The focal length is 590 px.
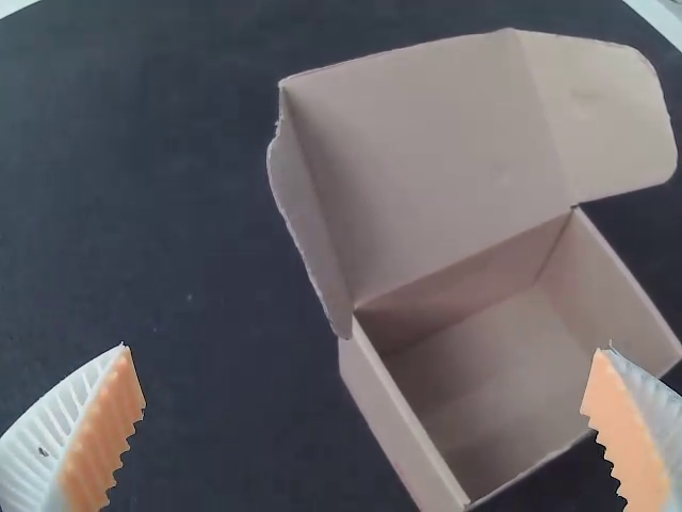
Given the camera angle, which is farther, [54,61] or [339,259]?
[54,61]

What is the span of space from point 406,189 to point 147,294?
8.39 inches

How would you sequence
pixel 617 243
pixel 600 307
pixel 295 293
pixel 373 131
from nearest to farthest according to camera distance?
pixel 373 131 < pixel 600 307 < pixel 295 293 < pixel 617 243

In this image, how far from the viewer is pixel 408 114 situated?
1.026ft

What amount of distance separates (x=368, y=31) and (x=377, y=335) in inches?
15.37

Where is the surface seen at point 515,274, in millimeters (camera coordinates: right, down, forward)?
(103, 6, 401)

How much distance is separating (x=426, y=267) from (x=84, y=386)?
24.1 cm

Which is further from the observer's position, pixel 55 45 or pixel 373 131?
pixel 55 45

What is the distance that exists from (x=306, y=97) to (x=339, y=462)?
218 millimetres

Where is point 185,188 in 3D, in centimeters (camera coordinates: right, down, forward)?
(-15.0, -6.5, 46.4)

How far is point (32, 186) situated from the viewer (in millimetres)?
457

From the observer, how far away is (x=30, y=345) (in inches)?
14.68

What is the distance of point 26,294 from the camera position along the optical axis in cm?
39.6

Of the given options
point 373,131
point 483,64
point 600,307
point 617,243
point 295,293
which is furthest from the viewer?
point 617,243

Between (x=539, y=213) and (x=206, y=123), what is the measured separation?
0.315 m

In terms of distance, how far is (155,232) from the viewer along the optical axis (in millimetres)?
438

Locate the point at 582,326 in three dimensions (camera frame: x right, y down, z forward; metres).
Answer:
(0.155, 0.043, 0.398)

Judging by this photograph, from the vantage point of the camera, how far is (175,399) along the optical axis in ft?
1.197

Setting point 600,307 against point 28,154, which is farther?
point 28,154

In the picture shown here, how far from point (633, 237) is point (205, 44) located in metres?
0.478

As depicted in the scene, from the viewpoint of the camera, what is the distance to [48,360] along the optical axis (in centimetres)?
36.8

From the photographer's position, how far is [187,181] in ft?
1.538

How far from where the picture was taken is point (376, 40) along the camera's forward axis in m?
0.596
